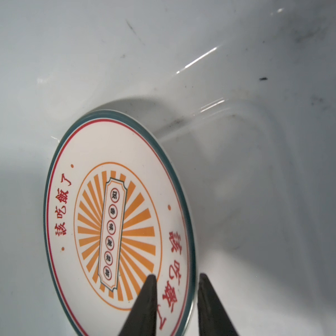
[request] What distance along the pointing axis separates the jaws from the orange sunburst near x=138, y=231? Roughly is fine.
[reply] 4 cm
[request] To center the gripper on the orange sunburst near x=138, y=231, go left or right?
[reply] left
